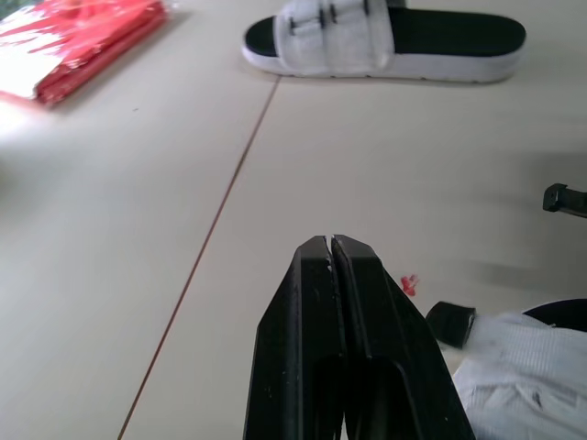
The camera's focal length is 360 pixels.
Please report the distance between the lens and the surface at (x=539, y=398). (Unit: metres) approximately 0.126 m
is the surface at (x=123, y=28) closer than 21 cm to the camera nope
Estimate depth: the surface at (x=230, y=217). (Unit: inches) approximately 9.9 in
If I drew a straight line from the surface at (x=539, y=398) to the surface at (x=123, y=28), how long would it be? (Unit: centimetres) approximately 47.8 cm
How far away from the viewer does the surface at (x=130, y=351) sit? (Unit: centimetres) approximately 20.5 cm
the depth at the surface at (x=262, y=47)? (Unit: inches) approximately 13.5 in
